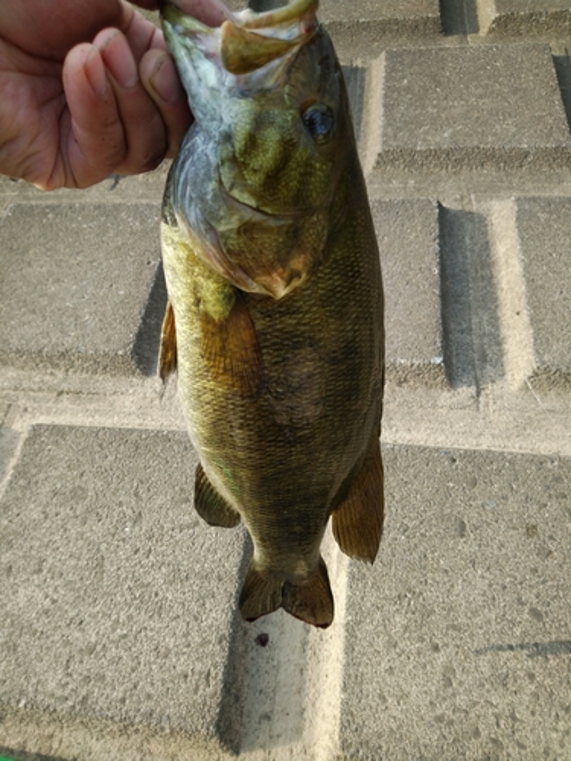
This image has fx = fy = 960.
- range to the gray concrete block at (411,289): 4.9 feet.
